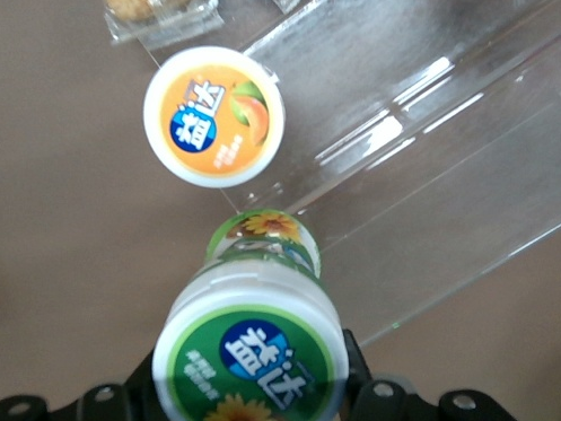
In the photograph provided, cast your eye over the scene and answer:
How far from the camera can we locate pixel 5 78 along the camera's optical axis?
334 millimetres

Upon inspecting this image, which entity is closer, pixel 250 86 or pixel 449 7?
pixel 250 86

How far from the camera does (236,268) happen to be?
12.5 centimetres

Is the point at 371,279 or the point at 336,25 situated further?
the point at 371,279

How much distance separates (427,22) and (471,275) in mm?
206

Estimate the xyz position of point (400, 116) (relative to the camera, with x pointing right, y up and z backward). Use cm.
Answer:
(9.1, 7.1, -32.7)

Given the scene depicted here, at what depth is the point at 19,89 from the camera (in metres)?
0.336

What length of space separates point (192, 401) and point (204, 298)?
3.0 centimetres

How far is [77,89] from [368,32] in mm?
225

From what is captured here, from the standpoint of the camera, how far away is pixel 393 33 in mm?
311

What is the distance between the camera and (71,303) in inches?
15.08

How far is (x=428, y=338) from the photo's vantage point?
38.1cm

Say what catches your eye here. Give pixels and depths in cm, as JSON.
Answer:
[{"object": "green gum", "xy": [248, 360], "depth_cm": 11.7}]

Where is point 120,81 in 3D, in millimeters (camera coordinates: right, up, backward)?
(-123, 99, -332)

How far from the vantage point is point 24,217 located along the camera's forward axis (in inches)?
14.32

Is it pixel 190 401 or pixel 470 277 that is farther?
pixel 470 277

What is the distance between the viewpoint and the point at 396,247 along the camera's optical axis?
1.164 ft

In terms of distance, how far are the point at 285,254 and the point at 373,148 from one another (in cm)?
21.3
